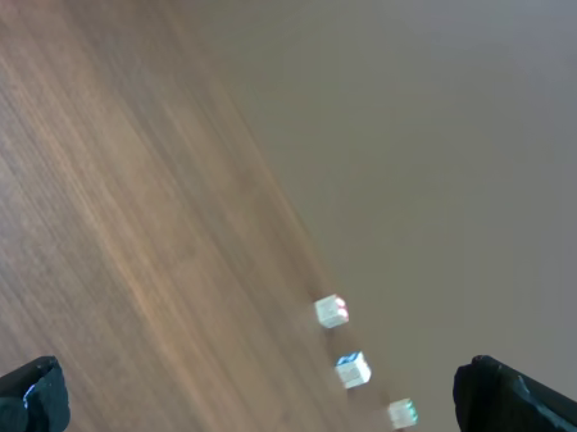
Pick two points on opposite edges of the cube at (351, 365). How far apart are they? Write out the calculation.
True span ≈ 3.5 cm
Opposite edges: (346, 356), (360, 383)
Span in the image = √((360 - 346)² + (383 - 356)²) = 30 px
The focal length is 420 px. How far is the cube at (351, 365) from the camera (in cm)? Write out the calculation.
Distance from the camera = focal length · true span / span in the image = 420 · 3.5 / 30 = 49.0 cm
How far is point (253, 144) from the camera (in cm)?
58.7
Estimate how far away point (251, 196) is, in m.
0.505
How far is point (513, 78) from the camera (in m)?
0.489
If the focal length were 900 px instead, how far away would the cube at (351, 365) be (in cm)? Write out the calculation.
Distance from the camera = focal length · true span / span in the image = 900 · 3.5 / 30 = 105.0 cm
